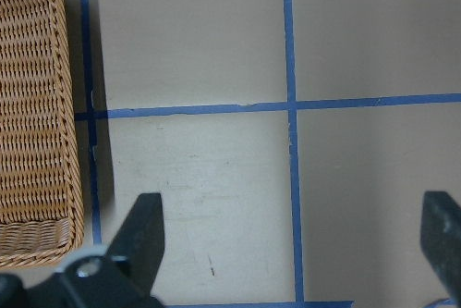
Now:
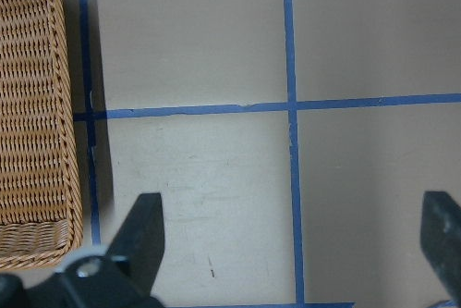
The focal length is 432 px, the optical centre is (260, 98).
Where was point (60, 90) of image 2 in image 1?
[62, 89]
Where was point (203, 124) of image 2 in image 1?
[203, 123]
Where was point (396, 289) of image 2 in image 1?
[395, 287]
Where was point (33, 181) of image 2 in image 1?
[35, 180]
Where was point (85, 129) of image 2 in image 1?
[86, 128]
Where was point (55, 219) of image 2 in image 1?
[57, 218]
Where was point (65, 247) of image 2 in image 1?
[66, 245]
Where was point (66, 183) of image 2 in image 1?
[68, 182]
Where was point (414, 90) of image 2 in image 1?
[413, 90]
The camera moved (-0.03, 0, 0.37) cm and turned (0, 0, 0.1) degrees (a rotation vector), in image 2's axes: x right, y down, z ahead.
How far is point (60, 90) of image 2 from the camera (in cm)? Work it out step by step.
In image 1: (62, 89)
Lens distortion: small
Without the rotation = (62, 89) rotated by (0, 0, -0.1) degrees = (62, 89)
Disparity in x = 62 − 60 = 2 px, too small to triangulate
Estimated depth ≈ 45.0 cm
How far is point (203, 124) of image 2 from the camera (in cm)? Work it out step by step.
In image 1: (203, 123)
Lens distortion: small
Without the rotation = (203, 123) rotated by (0, 0, -0.1) degrees = (203, 123)
Disparity in y = 123 − 124 = -1 px, too small to triangulate
Estimated depth ≈ 49.8 cm
